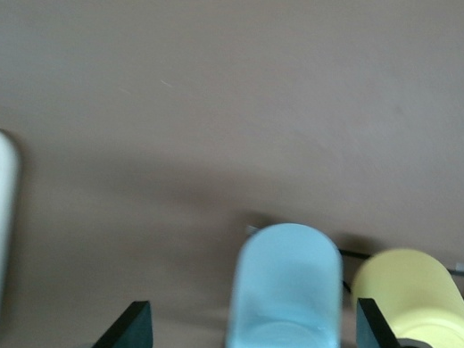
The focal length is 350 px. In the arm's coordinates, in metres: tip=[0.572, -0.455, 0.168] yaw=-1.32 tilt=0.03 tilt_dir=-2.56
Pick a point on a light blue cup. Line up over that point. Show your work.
Light blue cup: pixel (284, 331)
Where the gripper would land: (261, 261)
Gap right in the picture ≈ 0.014 m
Gap up in the picture ≈ -0.025 m
Picture right, in the arm's axes = (cos(yaw), sin(yaw)) = (cos(-1.32), sin(-1.32)) = (0.248, -0.969)
Picture up, in the arm's axes = (-sin(yaw), cos(yaw)) = (0.969, 0.248)
Move = gap right · picture right + gap up · picture up = 0.014 · (0.248, -0.969) + (-0.025) · (0.969, 0.248) = (-0.021, -0.020) m
Goal = tip + move = (0.572, -0.455) + (-0.021, -0.020) = (0.551, -0.475) m
Length of the move = √((-0.021)² + (-0.020)²) = 0.029 m
Already lined up (within 0.02 m)? 0.029 ≥ 0.02, so no
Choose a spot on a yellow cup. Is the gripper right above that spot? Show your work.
Yellow cup: pixel (416, 295)
Where the gripper would land: (261, 261)
Gap right in the picture ≈ 0.093 m
Gap up in the picture ≈ -0.016 m
Picture right, in the arm's axes = (cos(yaw), sin(yaw)) = (cos(-1.32), sin(-1.32)) = (0.248, -0.969)
Picture up, in the arm's axes = (-sin(yaw), cos(yaw)) = (0.969, 0.248)
Move = gap right · picture right + gap up · picture up = 0.093 · (0.248, -0.969) + (-0.016) · (0.969, 0.248) = (0.008, -0.094) m
Goal = tip + move = (0.572, -0.455) + (0.008, -0.094) = (0.580, -0.549) m
Length of the move = √(0.008² + (-0.094)²) = 0.094 m
Lined up (within 0.02 m)? 0.094 ≥ 0.02, so no
